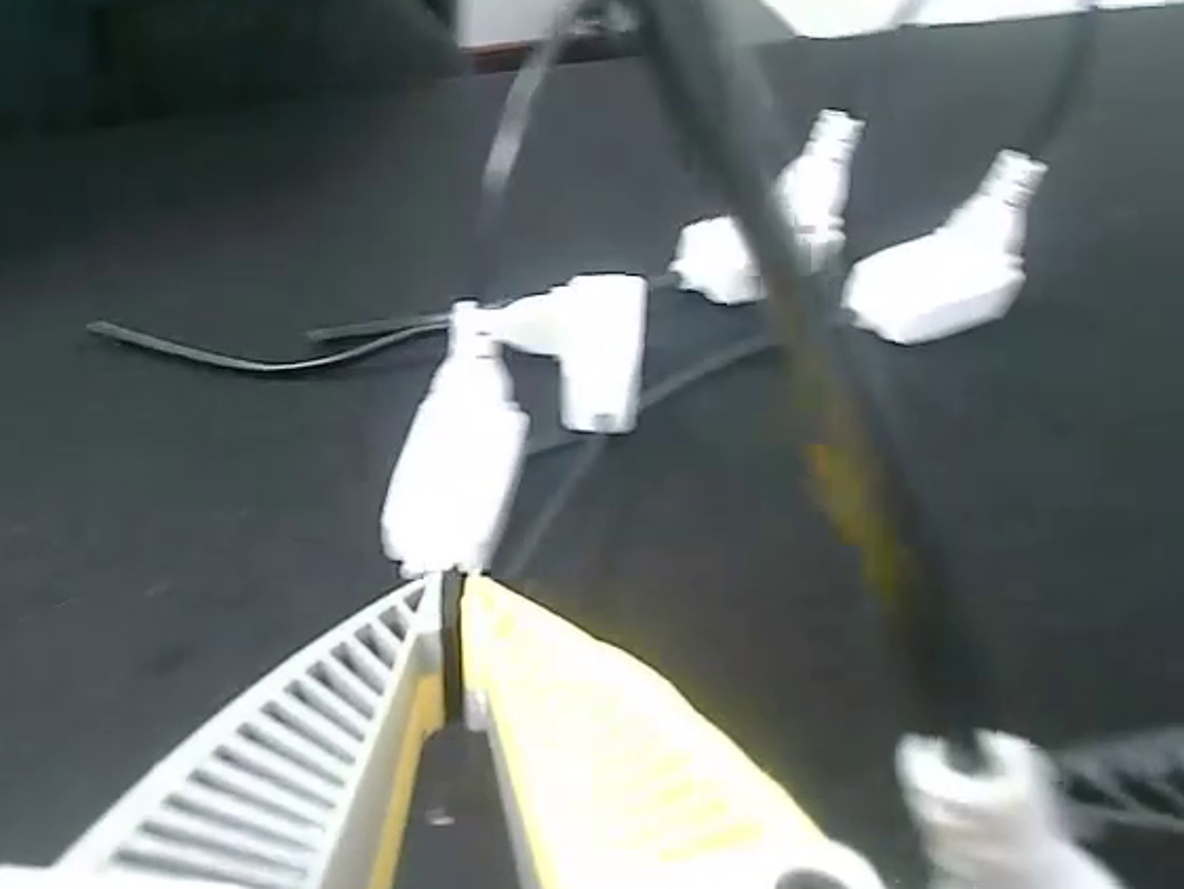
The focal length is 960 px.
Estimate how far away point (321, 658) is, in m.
0.106
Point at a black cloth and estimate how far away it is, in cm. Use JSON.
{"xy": [100, 534], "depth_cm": 27.2}
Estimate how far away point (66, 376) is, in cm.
31.1
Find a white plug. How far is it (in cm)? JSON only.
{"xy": [938, 285], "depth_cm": 32.4}
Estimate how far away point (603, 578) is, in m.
0.267
